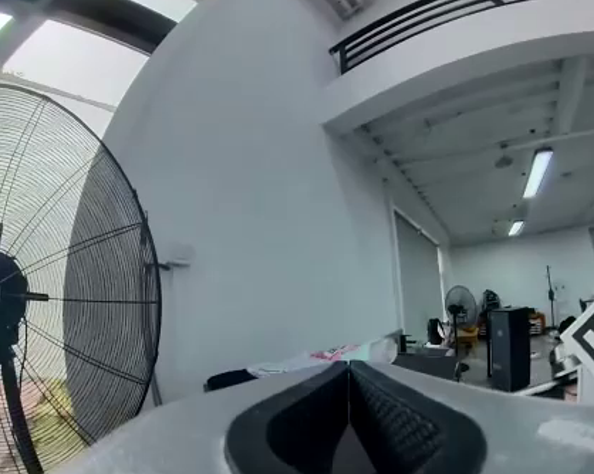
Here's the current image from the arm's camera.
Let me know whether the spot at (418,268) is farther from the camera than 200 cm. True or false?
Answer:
True
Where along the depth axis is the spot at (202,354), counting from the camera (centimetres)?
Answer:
~74.4 cm
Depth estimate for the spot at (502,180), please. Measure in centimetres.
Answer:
~223.8 cm
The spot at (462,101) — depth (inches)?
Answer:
~53.6 in
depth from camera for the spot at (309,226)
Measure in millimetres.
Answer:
~1309 mm
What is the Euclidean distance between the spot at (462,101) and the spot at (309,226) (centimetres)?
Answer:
~175.1 cm
